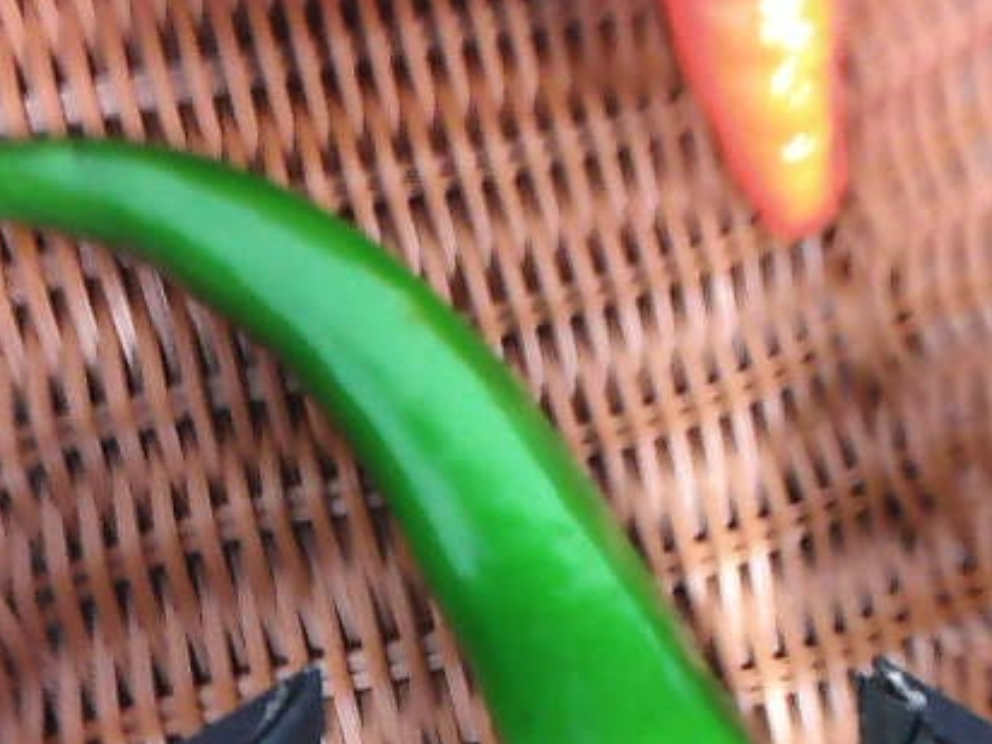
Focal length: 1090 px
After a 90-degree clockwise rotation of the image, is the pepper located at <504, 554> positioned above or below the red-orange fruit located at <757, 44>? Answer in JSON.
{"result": "above"}
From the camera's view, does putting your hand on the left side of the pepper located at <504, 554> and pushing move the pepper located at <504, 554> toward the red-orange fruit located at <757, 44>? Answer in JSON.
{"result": "yes"}
